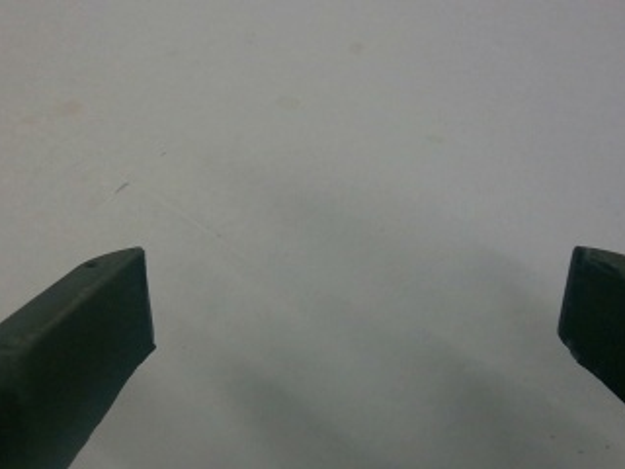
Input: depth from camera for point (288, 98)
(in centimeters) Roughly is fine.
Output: Roughly 17 cm
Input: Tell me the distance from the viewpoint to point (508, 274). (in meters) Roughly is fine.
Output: Roughly 0.13 m
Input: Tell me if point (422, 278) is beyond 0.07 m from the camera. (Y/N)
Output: Y
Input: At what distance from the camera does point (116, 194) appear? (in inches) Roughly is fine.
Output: Roughly 6 in
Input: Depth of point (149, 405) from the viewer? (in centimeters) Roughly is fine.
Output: Roughly 11 cm
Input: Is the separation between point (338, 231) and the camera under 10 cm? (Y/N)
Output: N
